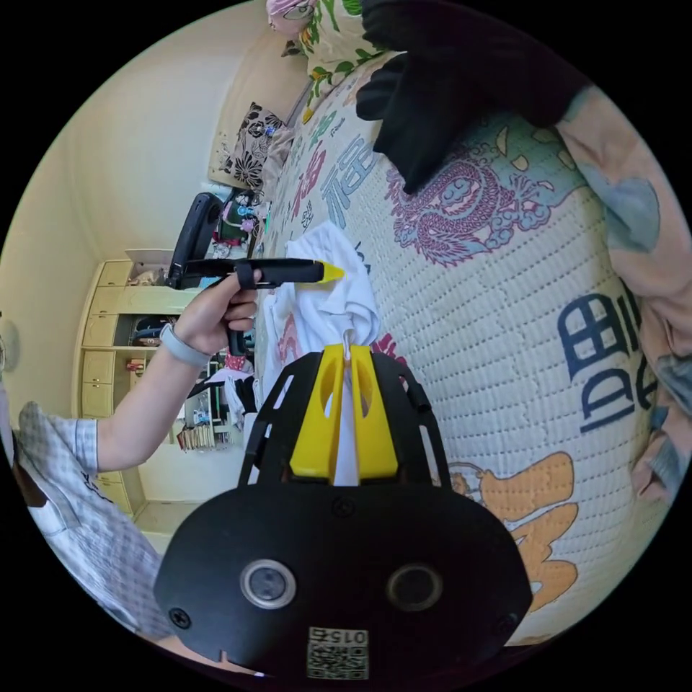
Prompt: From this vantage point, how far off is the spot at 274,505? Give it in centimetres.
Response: About 4.4 centimetres.

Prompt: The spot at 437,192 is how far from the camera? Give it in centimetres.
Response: About 12.0 centimetres.

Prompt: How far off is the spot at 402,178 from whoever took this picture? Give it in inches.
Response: About 5.7 inches.

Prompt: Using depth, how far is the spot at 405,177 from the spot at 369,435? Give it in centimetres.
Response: About 19.9 centimetres.

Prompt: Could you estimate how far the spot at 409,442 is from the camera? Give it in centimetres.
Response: About 6.6 centimetres.

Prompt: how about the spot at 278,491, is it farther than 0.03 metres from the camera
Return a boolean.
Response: True

